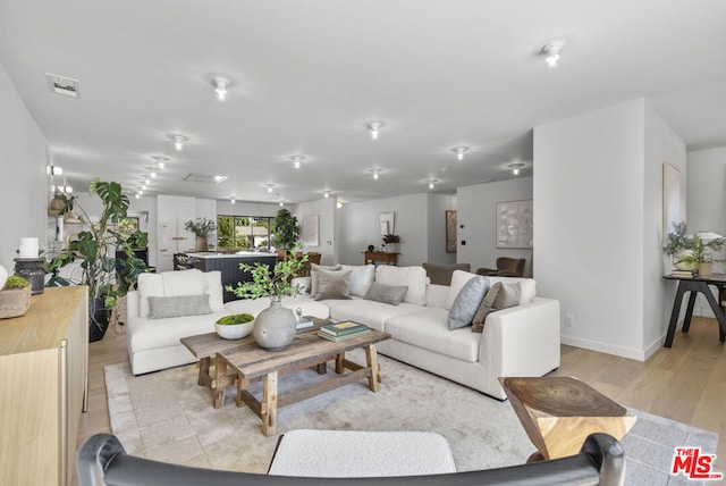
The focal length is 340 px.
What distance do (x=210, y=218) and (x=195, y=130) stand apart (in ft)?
22.3

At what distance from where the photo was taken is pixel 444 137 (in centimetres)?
436

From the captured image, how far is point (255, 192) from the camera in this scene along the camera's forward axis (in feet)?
29.5

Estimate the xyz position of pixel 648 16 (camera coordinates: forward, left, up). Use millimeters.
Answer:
(1990, -1677, 1330)

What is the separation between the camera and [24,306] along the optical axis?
148 cm

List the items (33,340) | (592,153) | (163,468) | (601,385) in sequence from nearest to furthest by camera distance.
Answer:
(163,468) < (33,340) < (601,385) < (592,153)

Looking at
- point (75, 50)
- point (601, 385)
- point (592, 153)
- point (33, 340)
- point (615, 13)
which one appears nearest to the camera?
point (33, 340)

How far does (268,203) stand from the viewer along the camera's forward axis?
1172cm

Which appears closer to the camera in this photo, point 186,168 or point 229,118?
point 229,118

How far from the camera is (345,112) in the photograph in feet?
11.5

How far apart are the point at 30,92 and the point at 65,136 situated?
56.8 inches

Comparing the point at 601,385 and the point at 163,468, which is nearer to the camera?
the point at 163,468

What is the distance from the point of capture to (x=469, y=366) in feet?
8.72

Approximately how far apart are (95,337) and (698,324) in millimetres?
7673

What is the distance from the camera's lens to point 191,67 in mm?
2543

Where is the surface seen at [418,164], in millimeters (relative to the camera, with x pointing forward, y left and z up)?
(5820, -946, 1355)

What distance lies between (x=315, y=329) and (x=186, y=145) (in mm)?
3379

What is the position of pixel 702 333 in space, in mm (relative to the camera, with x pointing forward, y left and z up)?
(4176, -4191, -1112)

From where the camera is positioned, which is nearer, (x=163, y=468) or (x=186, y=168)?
(x=163, y=468)

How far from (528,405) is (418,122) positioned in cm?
324

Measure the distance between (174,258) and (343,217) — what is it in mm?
5355

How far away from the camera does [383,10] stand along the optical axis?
75.9 inches

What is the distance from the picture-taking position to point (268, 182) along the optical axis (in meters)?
7.52
